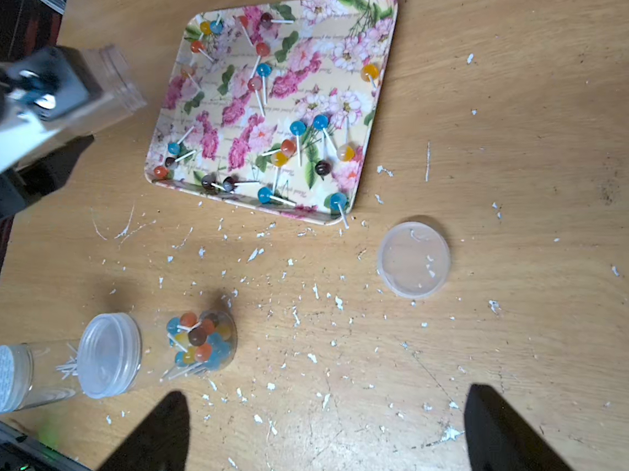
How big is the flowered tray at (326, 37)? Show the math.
Actual span ≈ 21.5 cm
Opposite edges: (244, 206), (293, 0)
Span in the image = sqrt((293 - 244)^2 + (206 - 0)^2) = 212 px
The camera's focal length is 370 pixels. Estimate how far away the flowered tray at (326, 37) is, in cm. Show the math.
Depth = focal length * actual span / span in the image = 370 * 21.5 / 212 = 37.5 cm
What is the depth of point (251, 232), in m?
0.38
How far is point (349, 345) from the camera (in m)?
0.30
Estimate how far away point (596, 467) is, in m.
0.22
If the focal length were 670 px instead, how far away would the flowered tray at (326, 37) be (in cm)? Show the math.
Depth = focal length * actual span / span in the image = 670 * 21.5 / 212 = 67.9 cm
